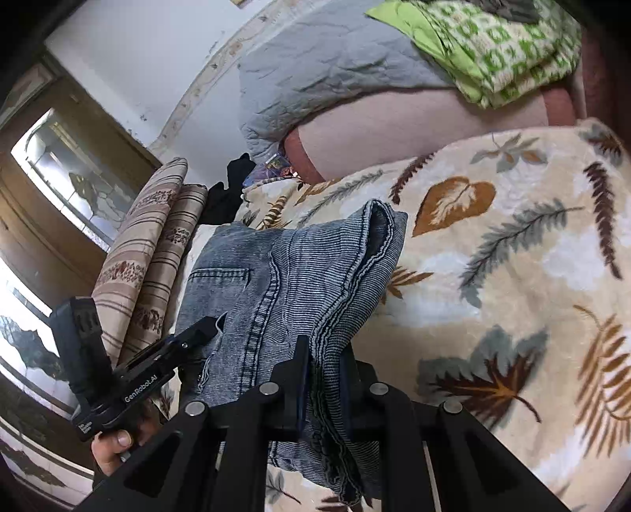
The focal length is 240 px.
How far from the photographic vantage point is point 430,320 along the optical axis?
0.835ft

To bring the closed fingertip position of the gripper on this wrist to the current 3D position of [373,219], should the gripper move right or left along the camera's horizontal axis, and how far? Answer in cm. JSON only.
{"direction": "right", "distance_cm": 2.9}

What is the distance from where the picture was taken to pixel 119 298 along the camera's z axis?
43.3 cm

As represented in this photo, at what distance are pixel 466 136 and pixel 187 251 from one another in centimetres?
81.6

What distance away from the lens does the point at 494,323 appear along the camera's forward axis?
7.99 inches

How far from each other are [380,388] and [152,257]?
2.193 ft

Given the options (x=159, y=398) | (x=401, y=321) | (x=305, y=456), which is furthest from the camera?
(x=159, y=398)

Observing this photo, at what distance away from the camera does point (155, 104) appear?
31.00 inches

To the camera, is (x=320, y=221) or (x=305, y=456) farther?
(x=320, y=221)

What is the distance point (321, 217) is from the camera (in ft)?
1.657

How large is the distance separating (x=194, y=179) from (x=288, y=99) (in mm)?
957

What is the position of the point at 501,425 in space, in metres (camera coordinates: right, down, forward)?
(0.166, 0.137, 0.143)

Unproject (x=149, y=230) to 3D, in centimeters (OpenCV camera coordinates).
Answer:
(-46.9, -12.7, 53.8)

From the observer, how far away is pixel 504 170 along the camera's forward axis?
28.7 centimetres

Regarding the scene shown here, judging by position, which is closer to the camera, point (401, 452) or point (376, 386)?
point (401, 452)

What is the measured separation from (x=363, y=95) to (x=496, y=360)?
0.565m

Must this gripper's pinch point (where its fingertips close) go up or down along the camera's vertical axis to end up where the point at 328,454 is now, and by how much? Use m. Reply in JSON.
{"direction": "down", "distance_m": 0.051}

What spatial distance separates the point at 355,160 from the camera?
55.7 centimetres

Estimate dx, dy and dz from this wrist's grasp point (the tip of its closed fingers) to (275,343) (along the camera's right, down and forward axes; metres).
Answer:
(-0.027, 0.001, 0.004)

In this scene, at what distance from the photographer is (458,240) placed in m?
0.285

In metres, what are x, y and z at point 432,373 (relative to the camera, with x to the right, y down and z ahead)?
(0.117, 0.101, 0.219)

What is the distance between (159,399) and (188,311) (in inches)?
19.73

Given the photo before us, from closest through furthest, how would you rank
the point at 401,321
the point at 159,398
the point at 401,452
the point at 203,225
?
the point at 401,452, the point at 401,321, the point at 159,398, the point at 203,225

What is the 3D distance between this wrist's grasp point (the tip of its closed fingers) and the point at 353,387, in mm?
50

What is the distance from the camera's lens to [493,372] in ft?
0.586

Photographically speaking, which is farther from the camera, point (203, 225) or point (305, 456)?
point (203, 225)

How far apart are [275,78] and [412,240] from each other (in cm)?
53.4
